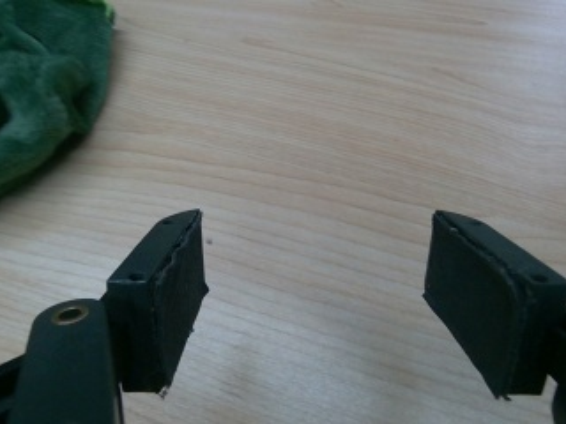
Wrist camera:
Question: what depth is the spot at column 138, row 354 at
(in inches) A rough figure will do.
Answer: 3 in

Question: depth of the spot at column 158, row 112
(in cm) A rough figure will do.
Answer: 20 cm

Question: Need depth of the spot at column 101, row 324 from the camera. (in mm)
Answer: 63 mm

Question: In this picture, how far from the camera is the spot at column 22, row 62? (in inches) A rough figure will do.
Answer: 7 in

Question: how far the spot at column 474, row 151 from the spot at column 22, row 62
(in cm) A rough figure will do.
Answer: 22 cm

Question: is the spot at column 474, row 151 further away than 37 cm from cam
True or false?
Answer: False

